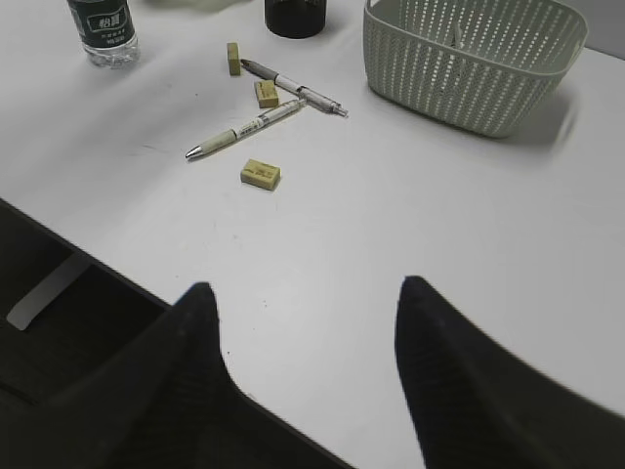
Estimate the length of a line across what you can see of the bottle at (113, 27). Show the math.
Actual size ≈ 5.5 cm
Endpoints: (81, 37), (131, 23)
Size in the image = √((131 − 81)² + (37 − 23)²) = 52 px
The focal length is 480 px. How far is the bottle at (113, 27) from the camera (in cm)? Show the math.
Depth = focal length × actual size / size in the image = 480 × 5.5 / 52 = 50.8 cm
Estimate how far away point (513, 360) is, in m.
0.083
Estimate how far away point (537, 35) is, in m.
0.528
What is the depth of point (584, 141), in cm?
50.2
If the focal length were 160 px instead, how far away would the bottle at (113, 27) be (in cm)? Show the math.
Depth = focal length × actual size / size in the image = 160 × 5.5 / 52 = 16.9 cm
